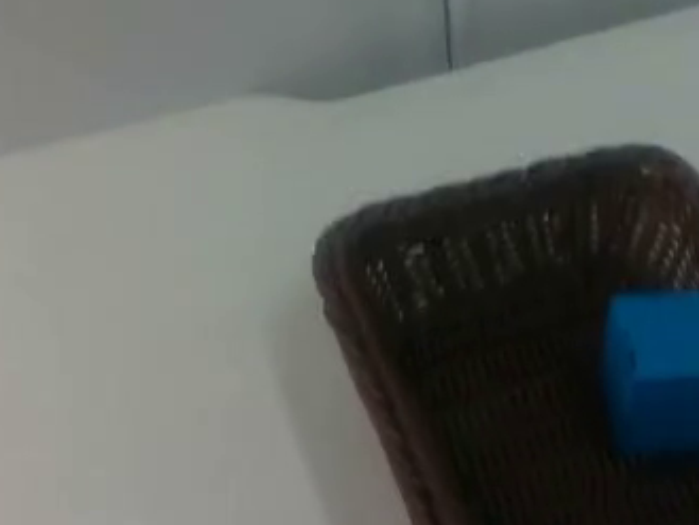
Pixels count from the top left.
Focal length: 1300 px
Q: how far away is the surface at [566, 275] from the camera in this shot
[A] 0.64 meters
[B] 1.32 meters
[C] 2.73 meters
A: [A]
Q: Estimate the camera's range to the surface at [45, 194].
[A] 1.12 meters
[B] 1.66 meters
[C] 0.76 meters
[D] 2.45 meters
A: [C]
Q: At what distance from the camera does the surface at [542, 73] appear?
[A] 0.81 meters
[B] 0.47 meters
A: [A]
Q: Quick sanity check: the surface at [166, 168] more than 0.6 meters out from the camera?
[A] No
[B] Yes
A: [B]
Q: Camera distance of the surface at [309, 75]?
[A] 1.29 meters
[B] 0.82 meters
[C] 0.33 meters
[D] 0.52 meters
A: [B]
